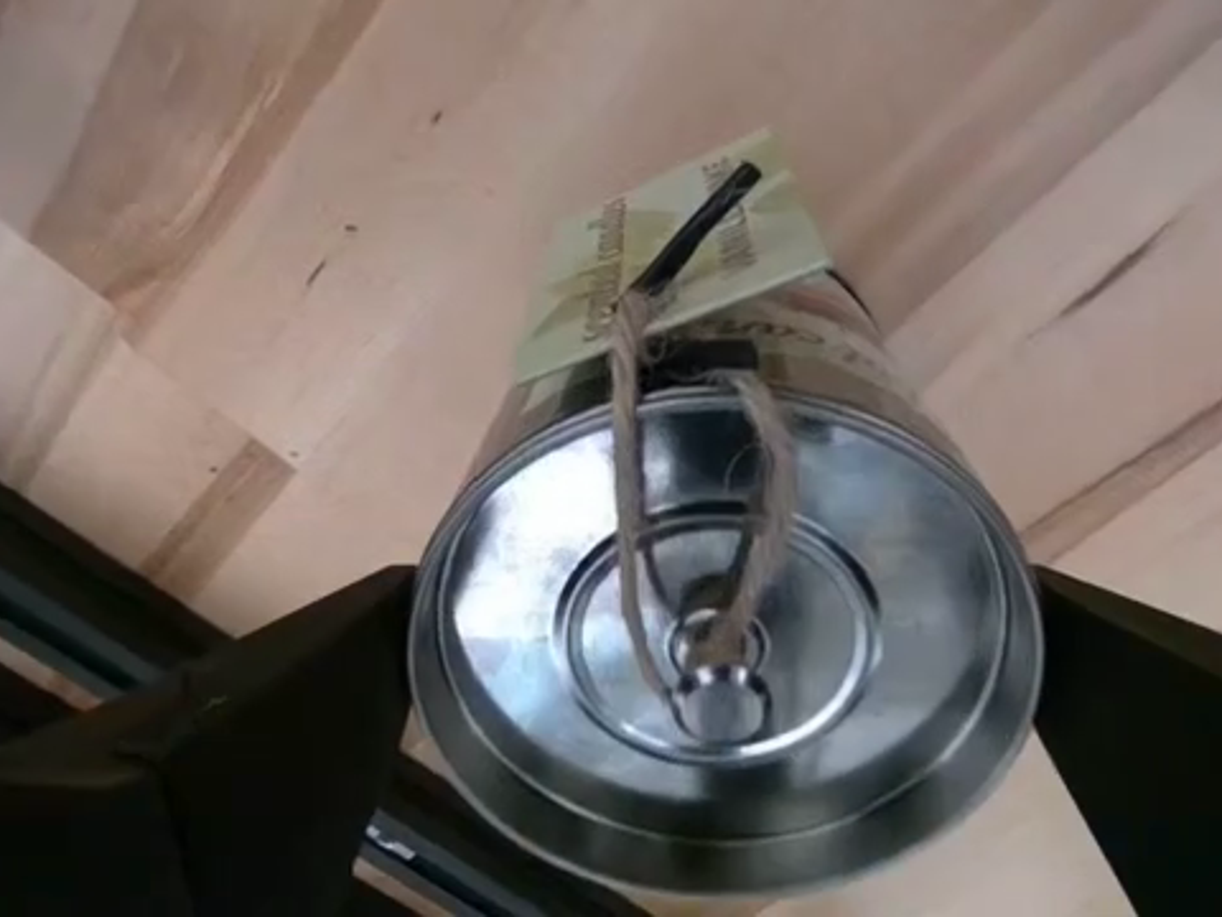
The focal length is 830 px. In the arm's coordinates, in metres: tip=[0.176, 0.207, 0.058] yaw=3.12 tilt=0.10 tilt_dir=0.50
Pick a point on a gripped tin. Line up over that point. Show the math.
Gripped tin: at (889, 648)
Spot straight below the gripper: (721, 610)
Error right in the image ≈ 0.020 m
Error up in the image ≈ 0.002 m
Image right, in the arm's axes = (cos(yaw), sin(yaw)) = (cos(3.12), sin(3.12)) = (-1.000, 0.022)
Image up, in the arm's axes = (-sin(yaw), cos(yaw)) = (-0.022, -1.000)
Move = error right × image right + error up × image up = 0.020 × (-1.000, 0.022) + 0.002 × (-0.022, -1.000) = (-0.020, -0.002) m
Goal = tip + move = (0.176, 0.207) + (-0.020, -0.002) = (0.156, 0.205) m
Length of the move = √((-0.020)² + (-0.002)²) = 0.02010 m
Lined up before the move (within 0.02 m)? 0.02010 ≥ 0.02, so no
